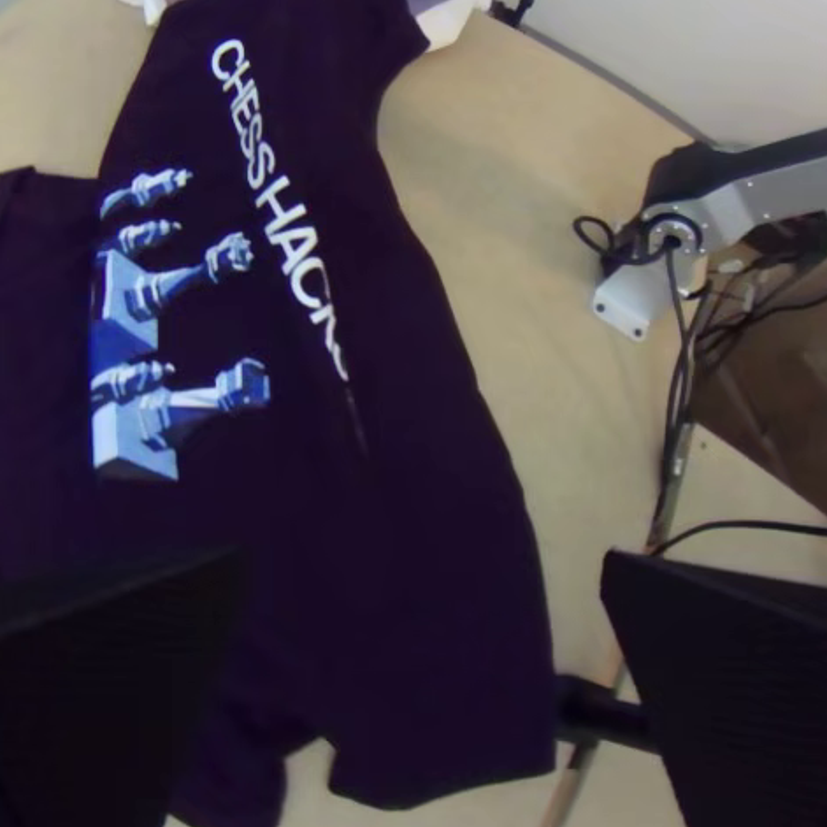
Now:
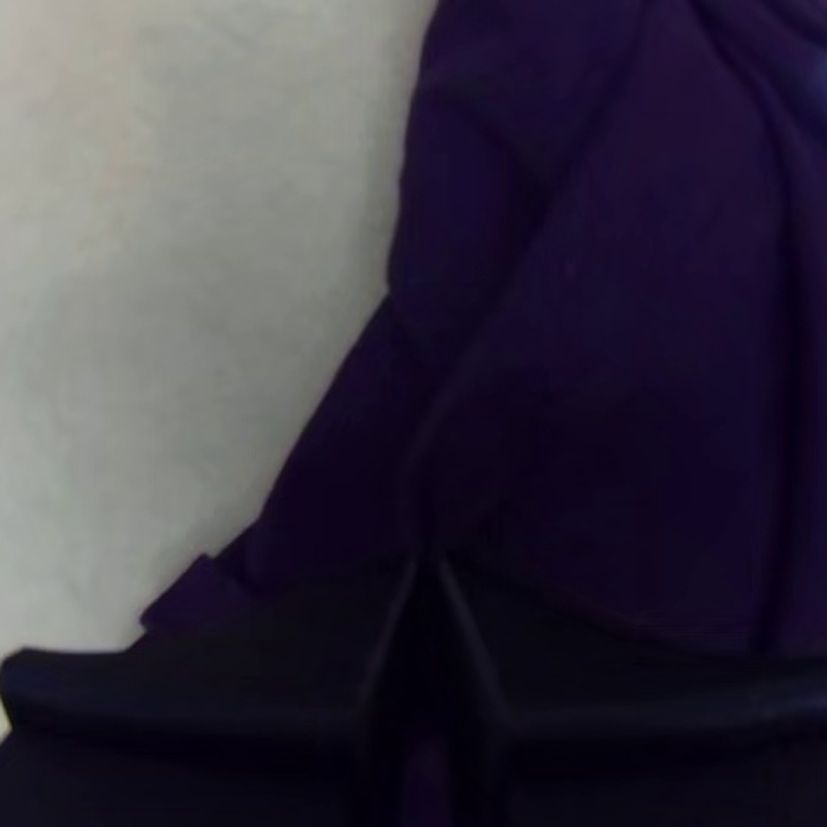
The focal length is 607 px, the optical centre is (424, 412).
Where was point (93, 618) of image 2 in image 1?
hidden
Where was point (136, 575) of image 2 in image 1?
hidden
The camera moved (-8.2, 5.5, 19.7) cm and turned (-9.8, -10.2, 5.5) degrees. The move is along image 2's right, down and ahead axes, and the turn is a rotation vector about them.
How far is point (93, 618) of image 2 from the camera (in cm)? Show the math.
Same point in image 1: hidden, so can't triangulate
Estimated depth ~ 14.8 cm
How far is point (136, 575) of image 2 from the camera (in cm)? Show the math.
Same point in image 1: hidden, so can't triangulate
Estimated depth ~ 15.1 cm
